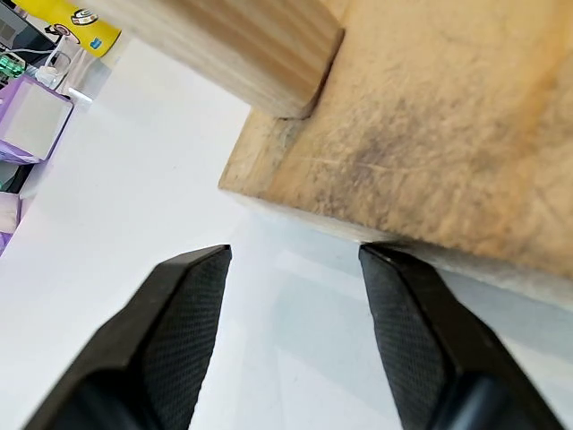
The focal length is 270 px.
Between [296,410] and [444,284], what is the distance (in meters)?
0.076

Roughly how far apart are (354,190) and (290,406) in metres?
0.086

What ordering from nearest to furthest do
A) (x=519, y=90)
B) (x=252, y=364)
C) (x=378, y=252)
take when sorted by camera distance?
(x=519, y=90), (x=378, y=252), (x=252, y=364)

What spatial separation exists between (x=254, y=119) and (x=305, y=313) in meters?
0.092

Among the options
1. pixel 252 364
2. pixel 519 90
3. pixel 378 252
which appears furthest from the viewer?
pixel 252 364

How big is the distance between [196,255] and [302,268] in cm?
5.6

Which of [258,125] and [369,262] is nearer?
[369,262]

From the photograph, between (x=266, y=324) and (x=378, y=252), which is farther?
(x=266, y=324)

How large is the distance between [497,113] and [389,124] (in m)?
0.025

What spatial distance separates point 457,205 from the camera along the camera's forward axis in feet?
0.197

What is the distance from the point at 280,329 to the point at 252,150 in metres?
0.081

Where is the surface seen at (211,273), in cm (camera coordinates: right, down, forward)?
(-2.5, 1.2, 8.3)

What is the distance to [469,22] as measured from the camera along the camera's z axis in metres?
0.069

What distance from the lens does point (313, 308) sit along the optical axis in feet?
0.378

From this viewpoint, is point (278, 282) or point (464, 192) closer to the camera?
point (464, 192)

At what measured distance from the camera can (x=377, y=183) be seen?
7.4 cm

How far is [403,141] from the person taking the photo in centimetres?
7.2

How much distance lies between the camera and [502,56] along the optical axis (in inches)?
2.46

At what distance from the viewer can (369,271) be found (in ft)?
0.279

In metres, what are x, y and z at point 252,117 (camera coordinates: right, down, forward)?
(-0.019, -0.055, 0.130)

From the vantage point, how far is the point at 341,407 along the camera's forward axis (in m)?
0.096

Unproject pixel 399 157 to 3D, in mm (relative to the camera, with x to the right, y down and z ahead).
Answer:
(28, -20, 72)

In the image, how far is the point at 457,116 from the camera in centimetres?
6.5
